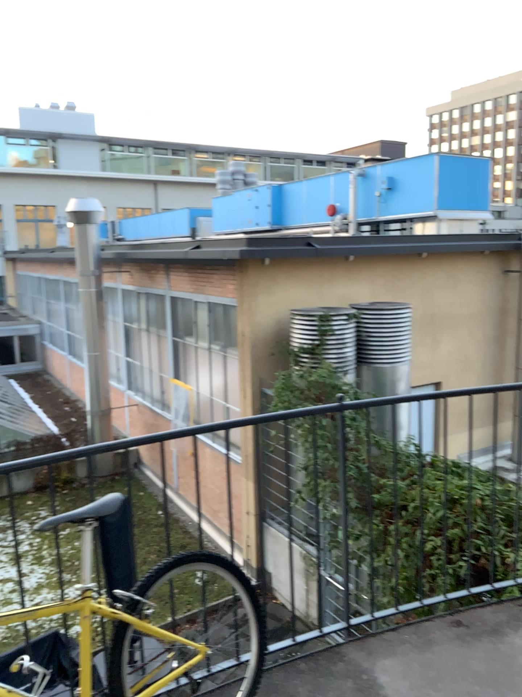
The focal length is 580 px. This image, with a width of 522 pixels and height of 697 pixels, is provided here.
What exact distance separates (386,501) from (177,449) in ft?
3.23

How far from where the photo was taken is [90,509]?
190cm

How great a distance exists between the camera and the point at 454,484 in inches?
104

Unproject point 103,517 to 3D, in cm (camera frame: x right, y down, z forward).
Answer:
(-52, 58, 192)

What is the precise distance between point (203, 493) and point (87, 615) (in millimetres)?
581

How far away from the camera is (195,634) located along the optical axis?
6.82 feet

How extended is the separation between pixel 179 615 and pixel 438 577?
4.05ft

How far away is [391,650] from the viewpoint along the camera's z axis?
2377 mm

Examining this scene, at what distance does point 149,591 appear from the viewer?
80.4 inches

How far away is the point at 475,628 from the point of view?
2.51m

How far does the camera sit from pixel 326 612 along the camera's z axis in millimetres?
2465

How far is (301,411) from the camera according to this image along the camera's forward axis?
2283 mm

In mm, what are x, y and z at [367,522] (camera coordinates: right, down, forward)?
(461, 782, 2504)

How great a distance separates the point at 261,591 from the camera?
7.50 ft

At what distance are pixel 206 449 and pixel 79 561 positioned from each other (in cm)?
57

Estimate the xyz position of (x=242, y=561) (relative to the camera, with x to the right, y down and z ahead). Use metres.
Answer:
(-0.07, 0.85, 2.25)
